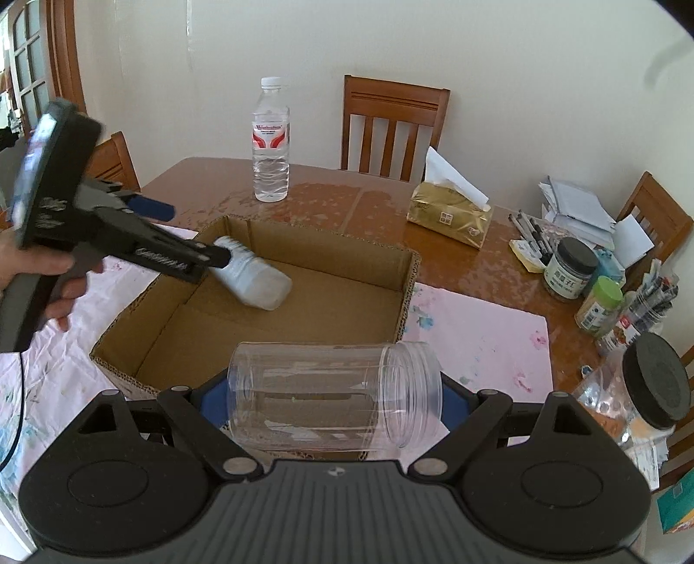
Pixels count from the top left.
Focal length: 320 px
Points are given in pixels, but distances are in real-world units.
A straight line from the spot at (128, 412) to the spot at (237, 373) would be 0.049 meters long.
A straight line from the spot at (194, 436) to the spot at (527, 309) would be 0.444 meters long.
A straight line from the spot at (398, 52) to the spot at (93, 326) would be 1.204 meters long.
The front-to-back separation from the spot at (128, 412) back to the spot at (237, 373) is 0.045 meters.
